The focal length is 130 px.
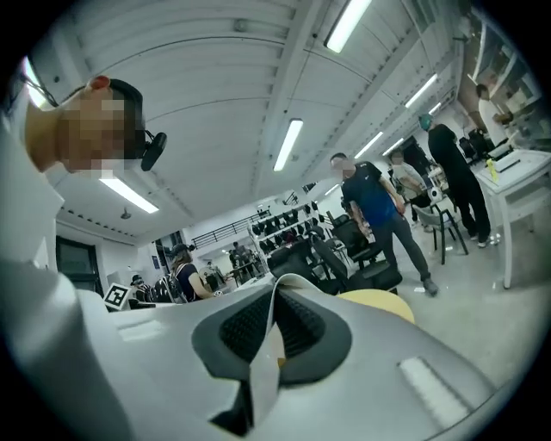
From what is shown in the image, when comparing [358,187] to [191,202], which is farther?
[191,202]

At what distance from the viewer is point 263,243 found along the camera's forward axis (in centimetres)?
295.1

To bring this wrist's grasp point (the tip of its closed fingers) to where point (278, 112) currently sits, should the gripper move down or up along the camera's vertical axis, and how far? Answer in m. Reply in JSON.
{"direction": "up", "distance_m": 1.539}

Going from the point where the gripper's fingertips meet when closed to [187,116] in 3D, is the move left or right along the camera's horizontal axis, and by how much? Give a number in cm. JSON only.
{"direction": "left", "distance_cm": 105.1}

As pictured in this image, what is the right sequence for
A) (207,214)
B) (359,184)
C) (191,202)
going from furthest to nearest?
(207,214)
(191,202)
(359,184)

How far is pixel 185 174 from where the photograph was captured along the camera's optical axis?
1979 millimetres

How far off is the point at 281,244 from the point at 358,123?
3.643 m

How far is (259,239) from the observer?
297.6 centimetres

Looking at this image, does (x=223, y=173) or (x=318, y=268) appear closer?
(x=318, y=268)

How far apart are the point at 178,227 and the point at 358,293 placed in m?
4.036

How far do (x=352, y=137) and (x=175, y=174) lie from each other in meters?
4.424

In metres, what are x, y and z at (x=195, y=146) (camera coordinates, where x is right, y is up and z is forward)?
(-1.193, 1.093, 1.606)

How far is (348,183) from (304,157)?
225.1 centimetres

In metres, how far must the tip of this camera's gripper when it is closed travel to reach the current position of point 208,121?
2.025

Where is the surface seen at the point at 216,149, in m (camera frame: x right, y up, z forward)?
(-0.955, 1.154, 1.861)

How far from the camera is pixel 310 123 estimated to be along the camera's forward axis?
215.3 cm

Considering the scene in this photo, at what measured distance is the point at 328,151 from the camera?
3.106m

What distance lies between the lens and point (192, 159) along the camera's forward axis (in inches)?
70.65

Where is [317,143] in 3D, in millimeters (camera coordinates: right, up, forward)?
(1032, 1898, 2858)

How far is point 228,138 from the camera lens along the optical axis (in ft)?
5.815

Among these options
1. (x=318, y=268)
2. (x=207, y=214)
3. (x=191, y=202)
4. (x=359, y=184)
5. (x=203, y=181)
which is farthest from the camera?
(x=207, y=214)

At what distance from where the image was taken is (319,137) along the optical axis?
2.669 m

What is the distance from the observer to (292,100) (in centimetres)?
153.7

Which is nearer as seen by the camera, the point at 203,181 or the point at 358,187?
the point at 358,187

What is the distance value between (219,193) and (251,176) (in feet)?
3.004

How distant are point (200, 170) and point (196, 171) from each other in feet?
0.237

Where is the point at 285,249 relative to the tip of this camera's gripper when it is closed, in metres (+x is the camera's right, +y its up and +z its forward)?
(0.161, -0.391, 1.853)
